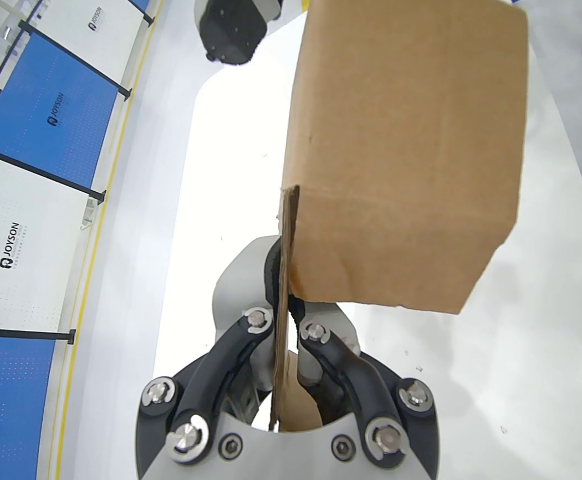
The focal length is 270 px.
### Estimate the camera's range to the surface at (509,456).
Its depth is about 18.7 centimeters.

